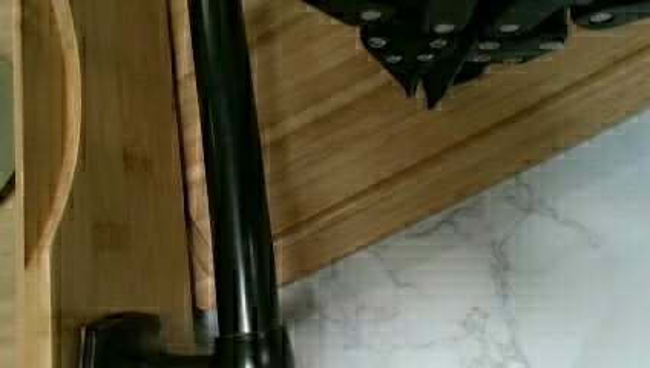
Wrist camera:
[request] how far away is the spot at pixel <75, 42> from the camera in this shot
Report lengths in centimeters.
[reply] approx. 18.4 centimeters
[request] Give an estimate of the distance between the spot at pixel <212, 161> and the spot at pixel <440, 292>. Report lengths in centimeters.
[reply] approx. 13.2 centimeters
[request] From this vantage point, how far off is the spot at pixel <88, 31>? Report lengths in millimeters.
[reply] approx. 192 millimeters
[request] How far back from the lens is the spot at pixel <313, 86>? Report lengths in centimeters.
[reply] approx. 25.5 centimeters
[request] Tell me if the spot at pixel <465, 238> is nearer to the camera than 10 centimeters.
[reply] no
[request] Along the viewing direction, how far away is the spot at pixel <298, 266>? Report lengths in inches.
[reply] approx. 9.4 inches
